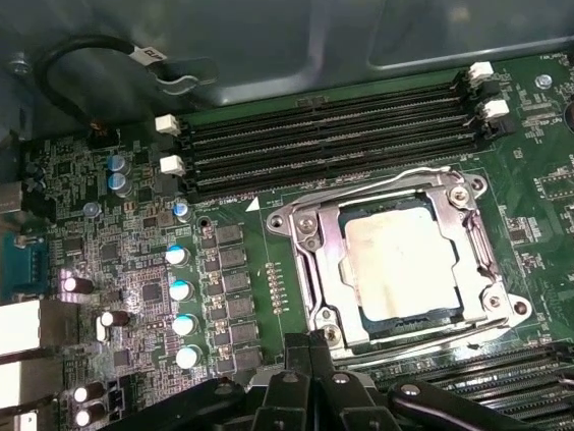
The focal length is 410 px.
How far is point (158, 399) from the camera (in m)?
0.160
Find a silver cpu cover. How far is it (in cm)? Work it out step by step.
Location: (394, 255)
Edge pixels: (304, 301), (486, 236)
Span in pixels = sqrt((486 - 304)**2 + (301 - 236)**2) = 193 px
Actual span ~ 8.3 cm
Depth = focal length * actual span / span in pixels = 410 * 8.3 / 193 = 17.6 cm
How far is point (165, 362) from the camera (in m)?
0.164
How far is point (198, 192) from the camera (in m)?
0.179
